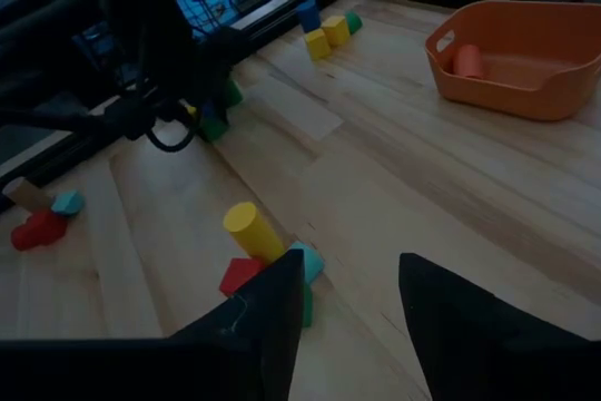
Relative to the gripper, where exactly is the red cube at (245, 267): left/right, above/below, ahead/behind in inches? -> left by 2.9 inches / down by 3.7 inches / forward by 6.2 inches
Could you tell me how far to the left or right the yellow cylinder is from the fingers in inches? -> left by 2.6 inches
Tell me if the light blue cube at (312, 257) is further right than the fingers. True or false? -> false
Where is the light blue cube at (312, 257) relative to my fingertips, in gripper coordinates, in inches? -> left by 0.8 inches / down by 3.6 inches / forward by 6.7 inches
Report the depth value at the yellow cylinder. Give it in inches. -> roughly 11.2 inches
